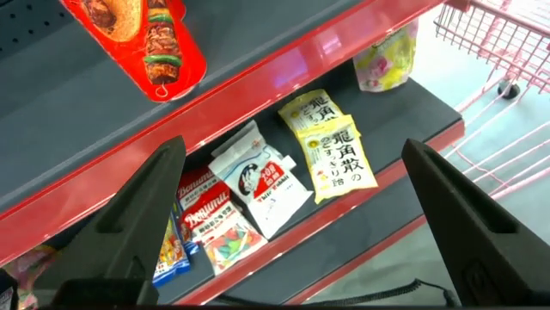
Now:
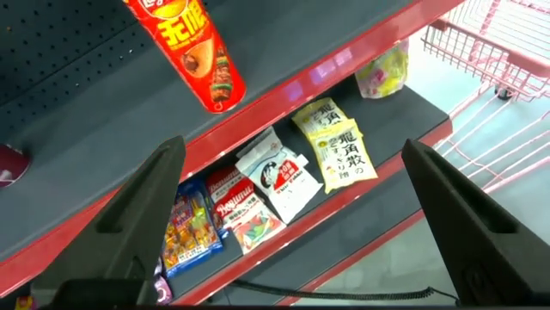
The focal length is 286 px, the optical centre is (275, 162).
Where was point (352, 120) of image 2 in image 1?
[349, 116]
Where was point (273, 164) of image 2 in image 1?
[254, 167]
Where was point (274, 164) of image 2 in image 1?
[255, 167]
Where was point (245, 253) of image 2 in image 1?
[217, 274]
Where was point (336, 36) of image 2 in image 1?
out of view
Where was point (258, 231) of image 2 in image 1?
[233, 247]
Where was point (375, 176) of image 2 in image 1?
[375, 184]
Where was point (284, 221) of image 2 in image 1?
[265, 236]
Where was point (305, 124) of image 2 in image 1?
[293, 119]
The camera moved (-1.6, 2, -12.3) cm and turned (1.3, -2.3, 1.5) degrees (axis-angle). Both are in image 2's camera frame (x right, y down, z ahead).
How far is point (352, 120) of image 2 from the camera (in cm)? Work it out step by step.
Same point in image 1: (349, 116)
Lens distortion: small
Corrected for the turn = (349, 116) rotated by (-1.3, 2.3, -1.5) degrees = (360, 120)
Disparity in x = 360 - 352 = 8 px, too small to triangulate
Depth by eye ≈ 79.6 cm
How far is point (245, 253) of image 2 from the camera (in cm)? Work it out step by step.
Same point in image 1: (217, 274)
Lens distortion: small
Corrected for the turn = (217, 274) rotated by (-1.3, 2.3, -1.5) degrees = (231, 282)
Disparity in y = 282 - 253 = 29 px
Pixels from centre = 282 - 162 = 120 px
Depth = (focal length × move down - pixels from centre × move ahead) / disparity = (286 × 2 - 120 × (-12.3)) / 29 = (572 - (-1476)) / 29 = 2048 / 29 = 70.6 cm
